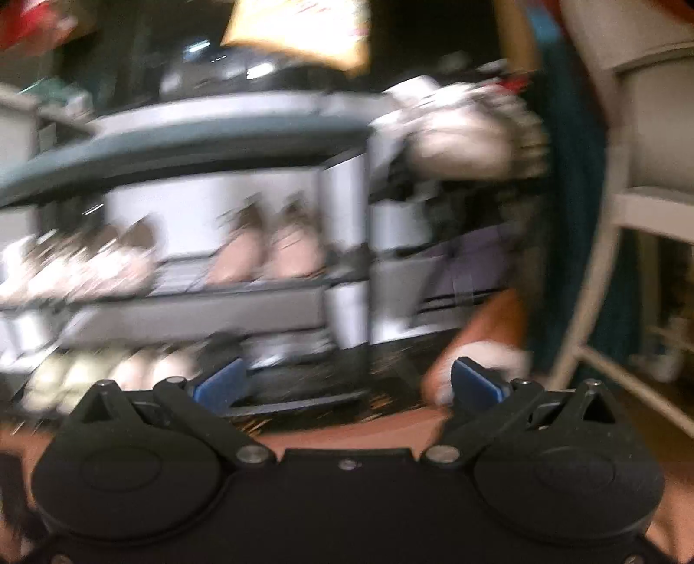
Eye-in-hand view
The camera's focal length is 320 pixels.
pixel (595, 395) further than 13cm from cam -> no
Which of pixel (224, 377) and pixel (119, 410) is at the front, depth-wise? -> pixel (119, 410)
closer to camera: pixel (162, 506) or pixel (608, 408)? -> pixel (162, 506)
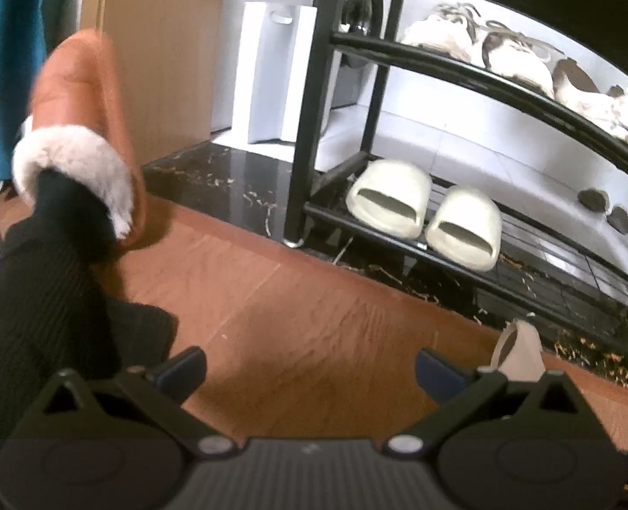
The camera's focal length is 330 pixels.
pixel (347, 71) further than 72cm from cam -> yes
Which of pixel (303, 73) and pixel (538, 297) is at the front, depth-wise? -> pixel (538, 297)
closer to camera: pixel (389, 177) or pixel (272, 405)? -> pixel (272, 405)
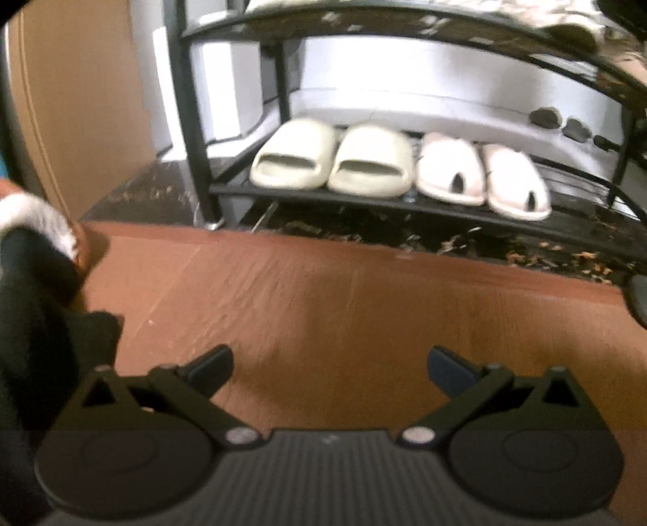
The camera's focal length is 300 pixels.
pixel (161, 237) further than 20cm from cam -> yes
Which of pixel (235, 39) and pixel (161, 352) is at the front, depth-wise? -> pixel (161, 352)
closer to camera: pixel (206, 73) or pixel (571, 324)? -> pixel (571, 324)
